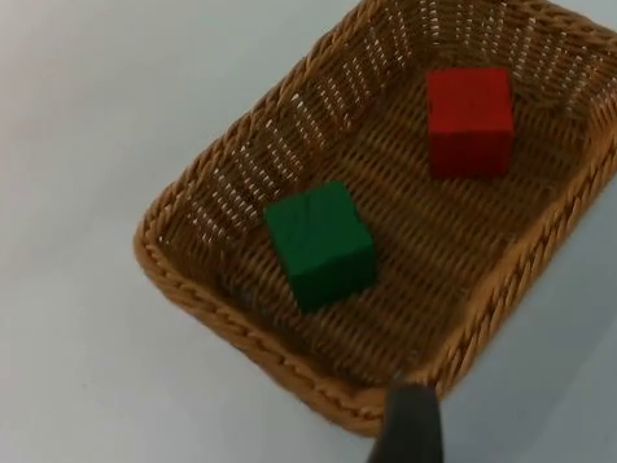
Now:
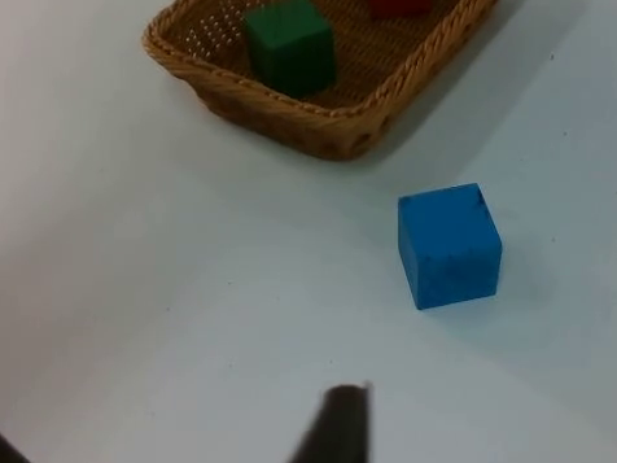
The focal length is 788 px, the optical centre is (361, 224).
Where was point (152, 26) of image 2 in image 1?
[148, 220]
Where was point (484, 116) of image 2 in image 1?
[563, 351]
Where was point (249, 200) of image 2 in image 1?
[256, 461]
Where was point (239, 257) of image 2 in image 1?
out of view
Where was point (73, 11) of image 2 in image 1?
[69, 116]
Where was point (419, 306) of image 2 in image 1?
out of view
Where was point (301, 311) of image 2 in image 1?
out of view
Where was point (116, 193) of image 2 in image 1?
[95, 429]
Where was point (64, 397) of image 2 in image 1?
out of view
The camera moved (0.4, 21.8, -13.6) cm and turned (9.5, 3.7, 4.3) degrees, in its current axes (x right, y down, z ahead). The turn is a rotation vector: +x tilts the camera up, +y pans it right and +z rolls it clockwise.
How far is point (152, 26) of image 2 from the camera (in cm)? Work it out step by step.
Match in image 1: (148, 220)
Lens distortion: small
Without the rotation = (148, 220) rotated by (-9.5, -3.7, -4.3) degrees = (94, 372)
Shift in y = 372 − 26 = 346 px
Pixels from centre = 372 − 224 = 148 px
Depth = (focal length × move down − pixels from centre × move ahead) / shift = (788 × 21.8 − 148 × (-13.6)) / 346 = (17178.4 − (-2012.8)) / 346 = 19191.2 / 346 = 55.5 cm
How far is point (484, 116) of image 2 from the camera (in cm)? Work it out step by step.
Match in image 1: (563, 351)
Lens distortion: small
Without the rotation = (563, 351) rotated by (-9.5, -3.7, -4.3) degrees = (531, 473)
Shift in y = 473 − 116 = 357 px
Pixels from centre = 473 − 224 = 249 px
Depth = (focal length × move down − pixels from centre × move ahead) / shift = (788 × 21.8 − 249 × (-13.6)) / 357 = (17178.4 − (-3386.4)) / 357 = 20564.8 / 357 = 57.6 cm
